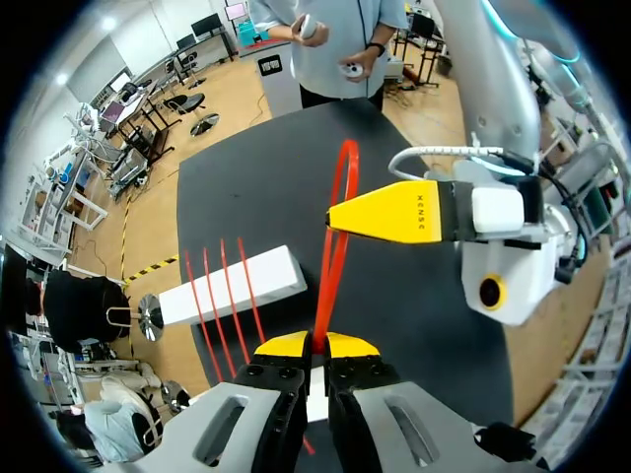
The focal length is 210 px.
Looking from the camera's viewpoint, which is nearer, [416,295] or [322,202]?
[416,295]

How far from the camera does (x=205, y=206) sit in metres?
0.492

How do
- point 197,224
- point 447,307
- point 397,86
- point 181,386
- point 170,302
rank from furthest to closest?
point 397,86
point 181,386
point 197,224
point 447,307
point 170,302

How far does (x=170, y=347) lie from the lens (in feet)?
3.658

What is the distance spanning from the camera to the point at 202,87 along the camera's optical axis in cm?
225.6

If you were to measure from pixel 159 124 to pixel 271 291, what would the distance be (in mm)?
3433

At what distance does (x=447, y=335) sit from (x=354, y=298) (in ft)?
0.726

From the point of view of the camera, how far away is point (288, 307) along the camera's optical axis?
397 millimetres

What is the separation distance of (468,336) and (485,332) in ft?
0.177

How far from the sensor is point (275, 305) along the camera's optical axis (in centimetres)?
39.9

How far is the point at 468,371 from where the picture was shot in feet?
1.018

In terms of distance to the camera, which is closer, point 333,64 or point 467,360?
point 467,360

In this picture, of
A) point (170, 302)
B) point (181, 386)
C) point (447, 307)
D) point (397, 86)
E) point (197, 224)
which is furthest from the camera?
point (397, 86)

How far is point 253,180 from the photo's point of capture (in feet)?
1.643

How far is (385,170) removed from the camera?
48.0 centimetres

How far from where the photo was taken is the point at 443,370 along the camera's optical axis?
1.061 feet

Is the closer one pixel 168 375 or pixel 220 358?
pixel 220 358

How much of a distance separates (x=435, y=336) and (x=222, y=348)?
17.72 inches

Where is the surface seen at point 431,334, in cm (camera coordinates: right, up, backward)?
(22.6, -18.5, -35.3)

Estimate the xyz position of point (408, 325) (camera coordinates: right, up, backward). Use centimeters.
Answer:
(17.5, -16.3, -36.5)

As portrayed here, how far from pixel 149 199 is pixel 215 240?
6.197 feet

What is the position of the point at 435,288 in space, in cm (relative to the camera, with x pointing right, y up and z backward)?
(24.0, -9.3, -38.3)

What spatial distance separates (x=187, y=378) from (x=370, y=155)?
5.583ft
